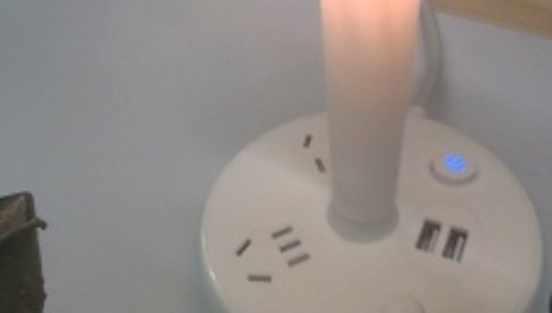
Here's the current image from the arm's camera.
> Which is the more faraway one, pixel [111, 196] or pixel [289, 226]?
pixel [111, 196]
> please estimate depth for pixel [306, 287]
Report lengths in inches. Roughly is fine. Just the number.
7
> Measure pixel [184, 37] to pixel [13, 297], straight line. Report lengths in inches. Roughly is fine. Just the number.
11
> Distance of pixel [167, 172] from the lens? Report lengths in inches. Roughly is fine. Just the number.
10
